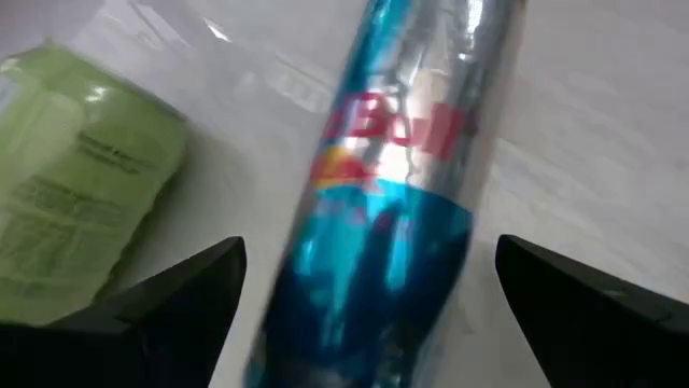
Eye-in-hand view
distance from the spot at pixel (375, 146) to the spot at pixel (492, 261) (inches) = 2.6
distance from the spot at pixel (633, 186) to the spot at pixel (24, 212) (inches) = 8.0
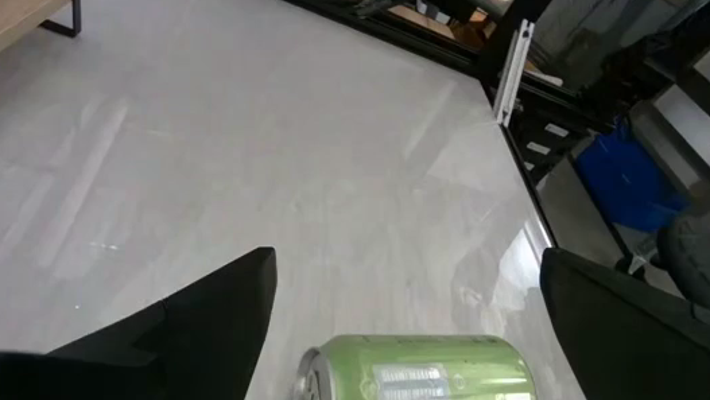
distance from the spot at pixel (495, 243) to the spot at pixel (162, 155) (inches) = 11.7
distance from the spot at pixel (142, 299) to the spot at pixel (449, 158) (inches) = 13.3
